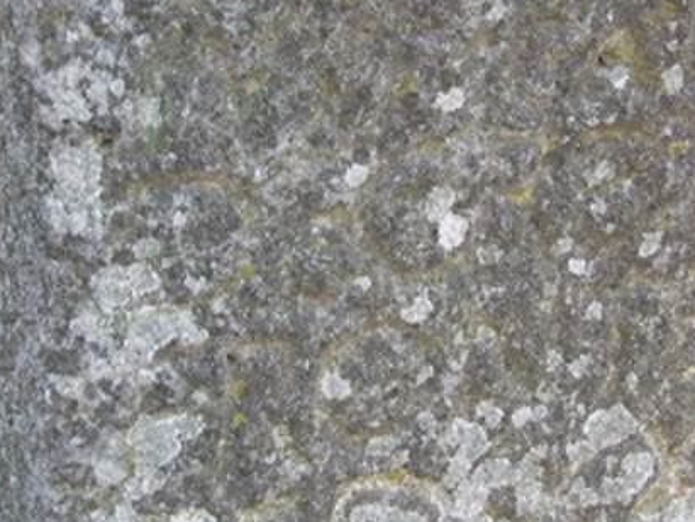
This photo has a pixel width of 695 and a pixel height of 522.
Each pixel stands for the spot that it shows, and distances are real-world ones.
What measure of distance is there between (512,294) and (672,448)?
0.23 metres

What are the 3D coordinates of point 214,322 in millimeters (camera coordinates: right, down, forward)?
(-94, 44, 1297)

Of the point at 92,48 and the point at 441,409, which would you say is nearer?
the point at 92,48

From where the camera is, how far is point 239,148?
1.25 meters

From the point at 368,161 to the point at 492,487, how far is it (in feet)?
1.02

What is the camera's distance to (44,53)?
118 cm

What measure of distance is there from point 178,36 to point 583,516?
559mm

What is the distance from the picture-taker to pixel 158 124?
1.22 m

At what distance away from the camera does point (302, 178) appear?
1.28m

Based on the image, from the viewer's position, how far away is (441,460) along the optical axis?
4.66 feet

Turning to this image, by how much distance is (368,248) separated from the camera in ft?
4.35

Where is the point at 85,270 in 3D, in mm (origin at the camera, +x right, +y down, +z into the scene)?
(-177, 6, 1241)

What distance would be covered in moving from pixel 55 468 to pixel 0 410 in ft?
0.27

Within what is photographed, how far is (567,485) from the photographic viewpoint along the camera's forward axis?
58.4 inches

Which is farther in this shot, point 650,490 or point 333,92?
point 650,490

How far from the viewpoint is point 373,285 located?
134 centimetres

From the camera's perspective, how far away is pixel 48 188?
3.99ft

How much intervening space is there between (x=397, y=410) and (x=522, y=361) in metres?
0.11

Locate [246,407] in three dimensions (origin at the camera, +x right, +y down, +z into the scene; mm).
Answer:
(-73, 107, 1336)

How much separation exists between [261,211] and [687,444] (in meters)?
0.45
